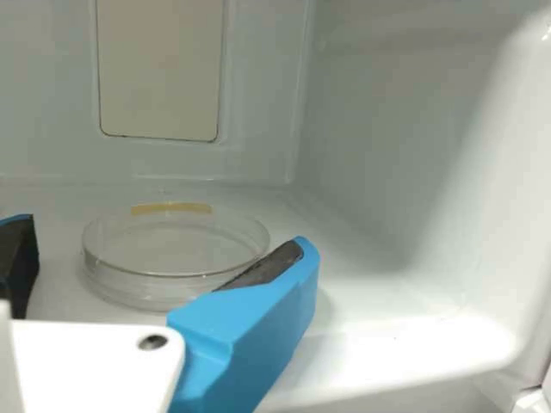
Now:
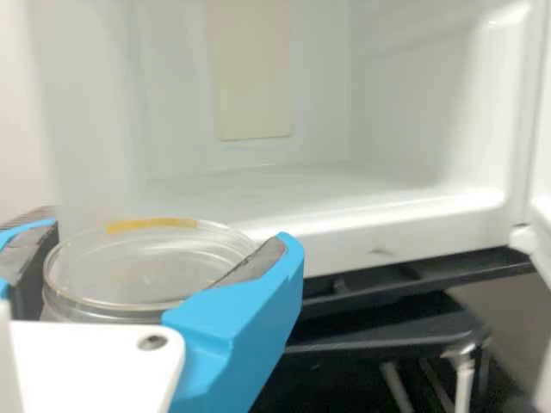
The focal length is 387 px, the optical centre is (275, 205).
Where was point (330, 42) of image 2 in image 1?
out of view
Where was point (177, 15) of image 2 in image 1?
out of view
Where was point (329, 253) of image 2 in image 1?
out of view
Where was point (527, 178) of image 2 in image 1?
out of view
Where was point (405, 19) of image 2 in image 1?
out of view
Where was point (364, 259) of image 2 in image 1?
out of view
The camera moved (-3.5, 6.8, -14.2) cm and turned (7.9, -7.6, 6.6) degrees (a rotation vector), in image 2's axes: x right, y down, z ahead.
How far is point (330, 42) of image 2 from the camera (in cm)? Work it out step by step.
Same point in image 1: out of view, so can't triangulate
Estimated depth ≈ 47.5 cm
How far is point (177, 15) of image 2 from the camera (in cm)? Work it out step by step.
Same point in image 1: out of view, so can't triangulate
Estimated depth ≈ 44.4 cm
